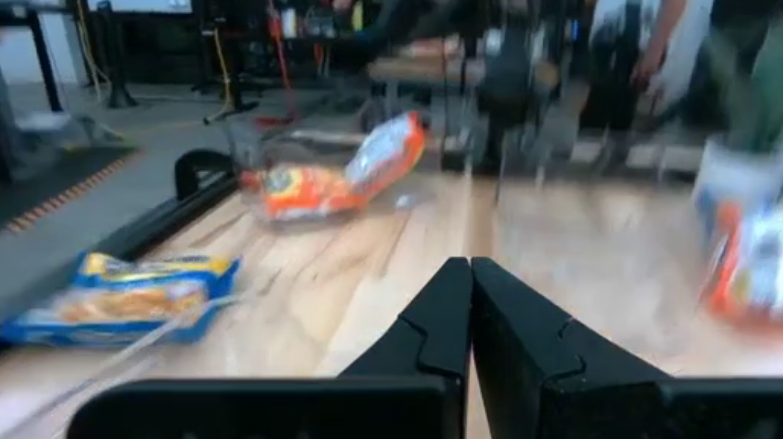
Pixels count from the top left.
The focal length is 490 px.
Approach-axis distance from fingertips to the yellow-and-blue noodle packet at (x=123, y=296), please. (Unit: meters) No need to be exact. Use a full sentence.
Along the gripper's pointing direction, the yellow-and-blue noodle packet at (x=123, y=296) lies ahead of the fingertips by 0.23 meters.
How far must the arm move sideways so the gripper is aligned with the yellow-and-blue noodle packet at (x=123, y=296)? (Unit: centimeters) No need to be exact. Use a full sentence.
To line the gripper up with the yellow-and-blue noodle packet at (x=123, y=296), it needs to move 24 centimeters left.
